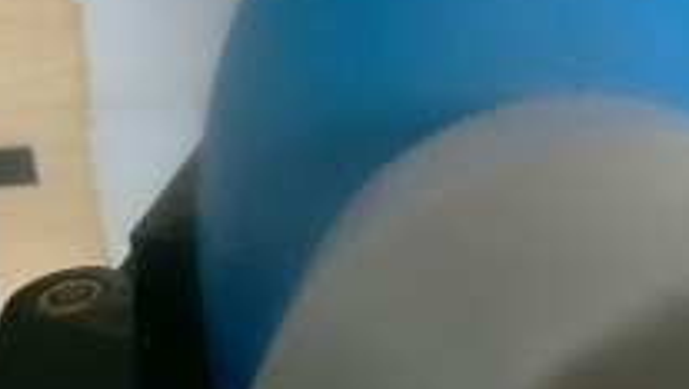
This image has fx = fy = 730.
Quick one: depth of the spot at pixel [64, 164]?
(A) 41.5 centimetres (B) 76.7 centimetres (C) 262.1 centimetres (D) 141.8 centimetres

(A)

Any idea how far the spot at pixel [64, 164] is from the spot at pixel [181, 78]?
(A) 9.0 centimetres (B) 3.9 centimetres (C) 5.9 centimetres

(A)

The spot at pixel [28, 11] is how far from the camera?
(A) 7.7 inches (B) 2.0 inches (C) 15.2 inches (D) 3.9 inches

(C)

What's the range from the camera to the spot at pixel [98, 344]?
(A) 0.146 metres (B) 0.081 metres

(B)

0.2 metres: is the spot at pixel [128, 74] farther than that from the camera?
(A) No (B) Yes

(B)

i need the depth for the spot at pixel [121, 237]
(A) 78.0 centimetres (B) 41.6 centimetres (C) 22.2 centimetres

(B)

